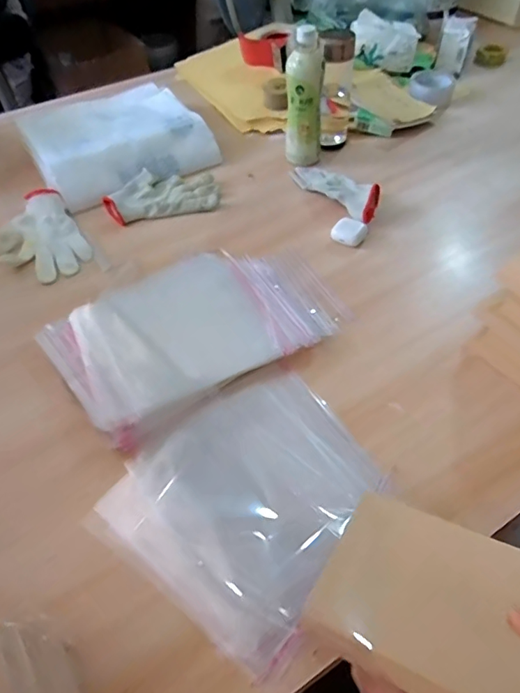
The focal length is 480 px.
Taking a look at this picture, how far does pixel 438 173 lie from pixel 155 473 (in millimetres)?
776

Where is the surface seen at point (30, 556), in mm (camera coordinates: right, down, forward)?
(-244, 223, 514)

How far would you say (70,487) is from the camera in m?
0.566

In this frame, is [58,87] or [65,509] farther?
[58,87]

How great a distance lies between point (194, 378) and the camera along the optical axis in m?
0.588

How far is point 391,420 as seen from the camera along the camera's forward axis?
545 millimetres

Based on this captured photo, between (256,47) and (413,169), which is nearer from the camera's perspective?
(413,169)

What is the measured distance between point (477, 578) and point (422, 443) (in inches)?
6.36

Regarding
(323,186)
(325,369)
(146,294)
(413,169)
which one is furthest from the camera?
(413,169)

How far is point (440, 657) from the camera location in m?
0.333

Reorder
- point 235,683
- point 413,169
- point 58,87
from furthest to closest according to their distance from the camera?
1. point 58,87
2. point 413,169
3. point 235,683

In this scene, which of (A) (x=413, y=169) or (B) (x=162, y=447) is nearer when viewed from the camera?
(B) (x=162, y=447)

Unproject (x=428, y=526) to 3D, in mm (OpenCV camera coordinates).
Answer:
(150, 159, 430)

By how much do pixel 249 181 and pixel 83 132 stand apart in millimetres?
317

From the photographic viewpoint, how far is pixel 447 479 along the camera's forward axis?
0.505 metres

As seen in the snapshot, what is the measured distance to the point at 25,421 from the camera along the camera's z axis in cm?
59.8

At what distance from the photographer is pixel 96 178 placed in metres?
0.837

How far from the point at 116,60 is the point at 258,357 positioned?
2224 mm

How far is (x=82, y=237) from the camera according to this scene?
30.15 inches

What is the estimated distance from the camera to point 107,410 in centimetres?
54.3

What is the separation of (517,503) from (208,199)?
0.627m

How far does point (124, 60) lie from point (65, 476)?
2259 mm

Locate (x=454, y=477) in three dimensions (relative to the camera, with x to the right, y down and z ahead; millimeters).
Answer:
(204, 137, 507)
